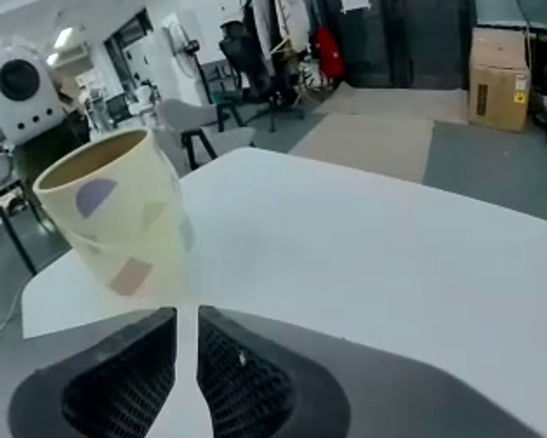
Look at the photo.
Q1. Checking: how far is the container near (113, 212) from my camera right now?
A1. 0.25m

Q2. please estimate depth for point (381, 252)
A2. 0.34m

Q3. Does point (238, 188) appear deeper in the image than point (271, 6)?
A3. No

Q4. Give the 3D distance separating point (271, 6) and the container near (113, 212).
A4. 3.32m

